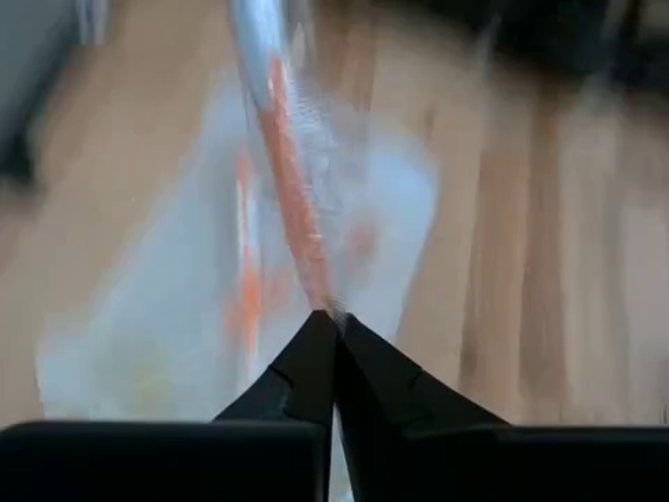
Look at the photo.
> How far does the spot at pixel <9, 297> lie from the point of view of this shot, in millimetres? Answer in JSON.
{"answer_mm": 254}
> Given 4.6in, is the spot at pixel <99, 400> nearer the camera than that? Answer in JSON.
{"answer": false}
